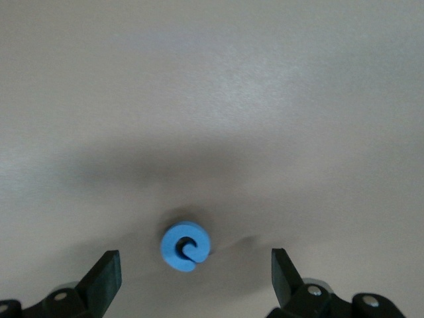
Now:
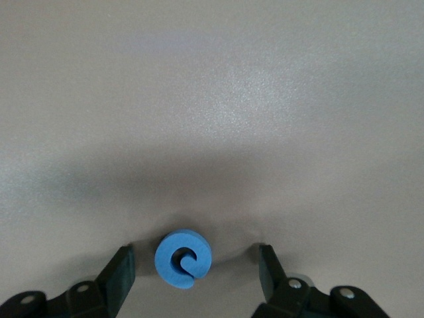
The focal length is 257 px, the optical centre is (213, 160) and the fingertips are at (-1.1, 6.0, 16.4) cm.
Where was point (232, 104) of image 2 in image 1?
[230, 96]
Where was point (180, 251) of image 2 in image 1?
[183, 240]
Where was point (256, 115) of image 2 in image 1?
[254, 105]
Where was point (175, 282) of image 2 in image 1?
[179, 266]
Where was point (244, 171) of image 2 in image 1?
[243, 161]
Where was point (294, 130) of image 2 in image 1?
[291, 119]
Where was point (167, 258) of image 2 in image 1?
[171, 245]
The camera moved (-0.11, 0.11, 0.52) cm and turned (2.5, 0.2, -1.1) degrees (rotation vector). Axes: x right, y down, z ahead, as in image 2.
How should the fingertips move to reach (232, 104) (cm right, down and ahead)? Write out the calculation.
In image 1: (230, 96)
Lens distortion: small
Corrected for the turn = (230, 96) rotated by (-2.5, -0.2, 1.1) degrees = (230, 108)
Parallax in y = 108 - 104 = 4 px, too small to triangulate
Depth: about 14.5 cm
Right of the camera = (x - centre x) * depth / focal length = (232 - 213) * 14.5 / 257 = 1.1 cm
Down from the camera = (y - centre y) * depth / focal length = (104 - 160) * 14.5 / 257 = -3.2 cm
Offset = (right, down, depth) - fingertips = (1.1, -3.2, 14.5) - (-1.1, 6.0, 16.4) = (2.2, -9.2, -1.9) cm
Would closing now pinch that exact spot? no
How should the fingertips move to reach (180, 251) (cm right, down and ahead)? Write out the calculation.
In image 1: (183, 240)
Lens distortion: small
Corrected for the turn = (183, 240) rotated by (-2.5, -0.2, 1.1) degrees = (180, 252)
Parallax in y = 252 - 251 = 1 px, too small to triangulate
Depth: about 15.0 cm
Right of the camera = (x - centre x) * depth / focal length = (180 - 213) * 15.0 / 257 = -1.9 cm
Down from the camera = (y - centre y) * depth / focal length = (251 - 160) * 15.0 / 257 = 5.3 cm
Offset = (right, down, depth) - fingertips = (-1.9, 5.3, 15.0) - (-1.1, 6.0, 16.4) = (-0.8, -0.7, -1.4) cm
Would closing now pinch that exact spot? yes
